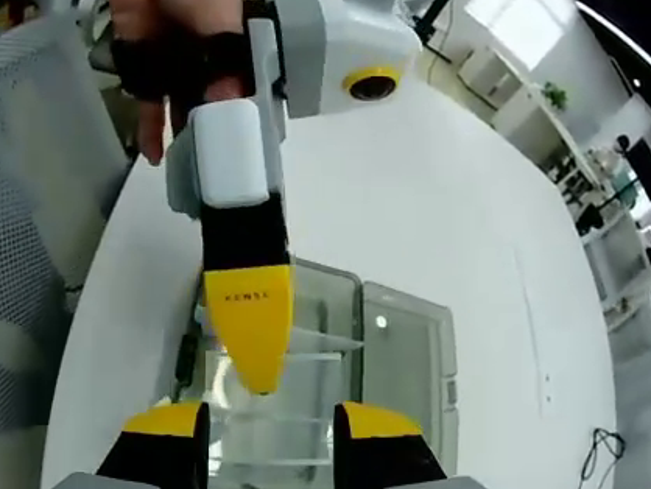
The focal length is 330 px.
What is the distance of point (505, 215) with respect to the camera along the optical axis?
560mm

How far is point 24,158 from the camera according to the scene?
0.146 metres

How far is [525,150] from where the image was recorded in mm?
3184

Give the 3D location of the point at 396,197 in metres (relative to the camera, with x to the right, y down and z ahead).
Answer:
(0.089, -0.059, 0.401)

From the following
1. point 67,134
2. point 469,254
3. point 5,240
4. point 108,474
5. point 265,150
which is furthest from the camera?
point 469,254

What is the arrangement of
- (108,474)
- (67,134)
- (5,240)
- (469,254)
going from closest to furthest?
(108,474)
(5,240)
(67,134)
(469,254)

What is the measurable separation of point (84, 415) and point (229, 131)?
193 millimetres

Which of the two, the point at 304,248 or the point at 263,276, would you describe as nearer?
the point at 263,276

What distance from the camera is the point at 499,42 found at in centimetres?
352.1

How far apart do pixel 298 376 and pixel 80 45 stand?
0.290 m

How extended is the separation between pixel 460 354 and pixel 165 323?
295 millimetres

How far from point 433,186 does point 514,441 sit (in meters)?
0.369

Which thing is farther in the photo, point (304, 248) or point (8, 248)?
point (304, 248)

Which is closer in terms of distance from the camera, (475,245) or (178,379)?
(178,379)

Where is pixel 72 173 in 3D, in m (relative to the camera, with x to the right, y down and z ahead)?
(-0.187, -0.057, 0.190)

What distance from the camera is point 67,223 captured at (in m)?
0.197

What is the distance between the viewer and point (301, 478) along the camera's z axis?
7.52 inches

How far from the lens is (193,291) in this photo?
0.225 m

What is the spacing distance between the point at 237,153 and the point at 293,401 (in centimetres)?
19.0

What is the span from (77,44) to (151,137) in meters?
0.113

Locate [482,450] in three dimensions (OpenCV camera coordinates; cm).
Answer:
(18.2, 21.9, 28.0)

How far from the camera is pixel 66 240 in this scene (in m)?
0.198

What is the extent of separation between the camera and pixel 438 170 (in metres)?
0.497
